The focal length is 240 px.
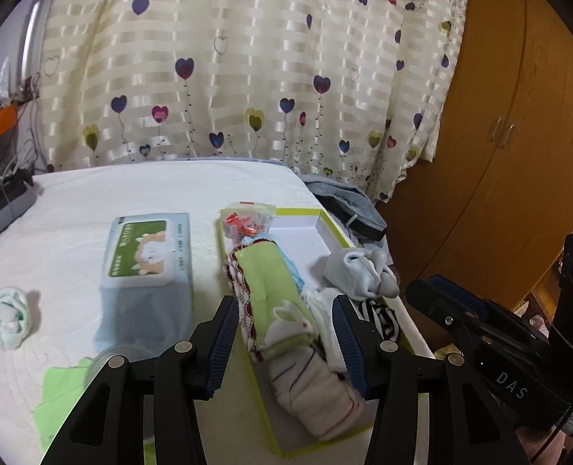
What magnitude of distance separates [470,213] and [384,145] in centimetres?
42.9

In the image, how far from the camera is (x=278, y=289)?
0.640ft

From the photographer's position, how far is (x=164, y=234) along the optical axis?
0.651 ft

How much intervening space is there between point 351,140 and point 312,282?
0.687m

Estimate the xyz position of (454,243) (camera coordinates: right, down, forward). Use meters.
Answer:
(0.646, 0.035, 0.743)

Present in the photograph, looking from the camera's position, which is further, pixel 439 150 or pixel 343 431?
pixel 439 150

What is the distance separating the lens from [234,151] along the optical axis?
65.5 cm

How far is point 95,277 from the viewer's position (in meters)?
0.204

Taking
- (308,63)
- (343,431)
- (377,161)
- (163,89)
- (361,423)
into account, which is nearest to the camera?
(343,431)

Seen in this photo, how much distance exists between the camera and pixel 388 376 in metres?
0.062

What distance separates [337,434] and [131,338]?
16.2 centimetres

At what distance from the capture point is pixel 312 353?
0.536ft

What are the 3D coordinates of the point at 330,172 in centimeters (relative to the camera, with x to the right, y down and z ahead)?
(16.9, -23.5, 88.8)

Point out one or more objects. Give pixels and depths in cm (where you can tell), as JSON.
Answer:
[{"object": "green-rimmed white box", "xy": [335, 228], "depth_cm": 32.2}, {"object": "white striped sock", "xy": [315, 397], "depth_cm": 13.3}, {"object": "wooden wardrobe", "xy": [496, 152]}, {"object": "folded green cloth", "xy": [269, 290], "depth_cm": 19.7}, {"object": "light green cloth", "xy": [58, 401]}, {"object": "small rolled white-green sock", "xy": [12, 319]}]

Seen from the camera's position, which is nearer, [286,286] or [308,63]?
[286,286]

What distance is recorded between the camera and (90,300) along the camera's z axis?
18.2 centimetres

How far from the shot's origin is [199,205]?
13.76 inches

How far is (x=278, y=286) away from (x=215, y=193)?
0.244 meters
